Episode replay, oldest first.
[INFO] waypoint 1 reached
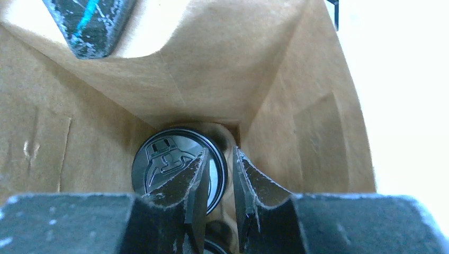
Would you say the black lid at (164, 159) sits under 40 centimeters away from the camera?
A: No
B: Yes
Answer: B
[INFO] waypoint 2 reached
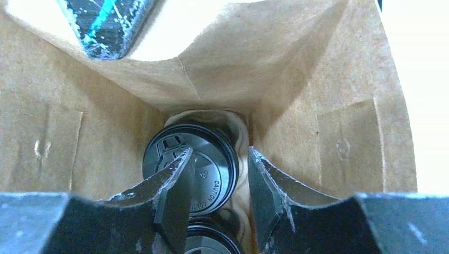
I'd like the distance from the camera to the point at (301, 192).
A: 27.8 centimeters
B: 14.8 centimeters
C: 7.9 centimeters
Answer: C
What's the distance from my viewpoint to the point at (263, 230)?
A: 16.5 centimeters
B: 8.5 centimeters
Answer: B
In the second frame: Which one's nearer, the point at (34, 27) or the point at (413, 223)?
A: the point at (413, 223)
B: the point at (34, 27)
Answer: A
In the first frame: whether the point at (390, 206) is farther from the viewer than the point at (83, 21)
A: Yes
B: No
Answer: B
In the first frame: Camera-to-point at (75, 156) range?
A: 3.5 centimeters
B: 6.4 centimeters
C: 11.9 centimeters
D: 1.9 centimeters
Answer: C
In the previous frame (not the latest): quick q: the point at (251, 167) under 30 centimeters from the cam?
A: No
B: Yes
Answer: B
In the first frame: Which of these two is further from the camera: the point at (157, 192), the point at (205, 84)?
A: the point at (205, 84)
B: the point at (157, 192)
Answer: A
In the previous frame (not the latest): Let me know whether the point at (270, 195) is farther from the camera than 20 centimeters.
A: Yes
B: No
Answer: B
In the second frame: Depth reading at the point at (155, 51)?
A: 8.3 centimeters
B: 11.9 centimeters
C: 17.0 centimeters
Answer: A
